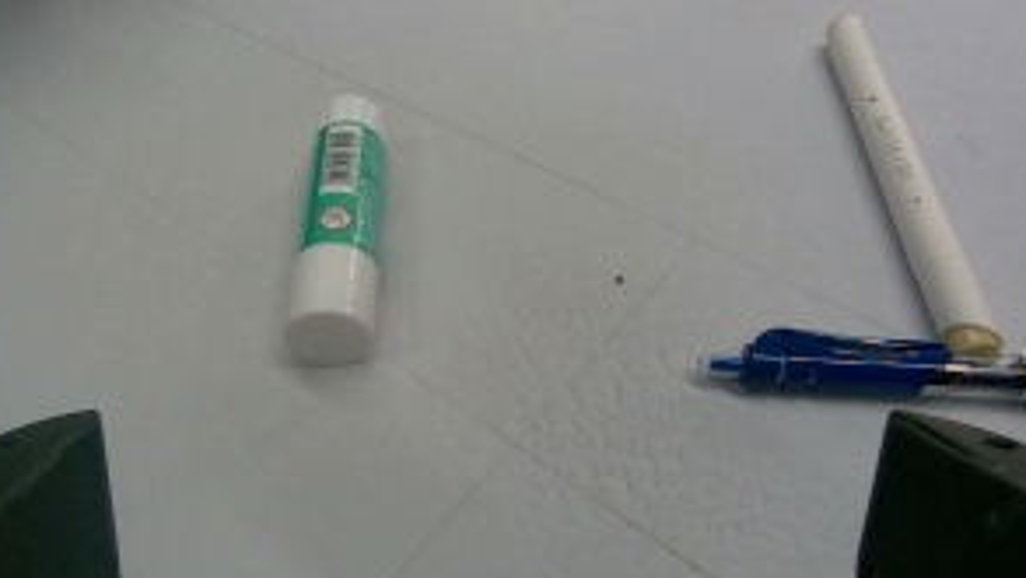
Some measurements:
Q: To get rid of the white stick located at (926, 225) with a single half-width crop, which side should I cut away, right or left?
a: left b: right
A: b
Q: If this shot were displayed unmirrored, unlike a selfie preview, is the green-and-white glue stick located at (337, 264) on the right or left of the white stick located at (926, 225)?
a: left b: right
A: a
